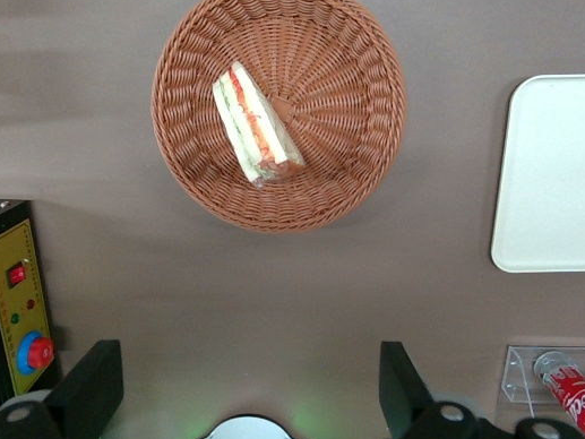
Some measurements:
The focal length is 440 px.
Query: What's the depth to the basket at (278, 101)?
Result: 21.1 inches
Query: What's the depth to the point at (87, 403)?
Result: 4.8 inches
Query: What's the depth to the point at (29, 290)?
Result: 23.8 inches
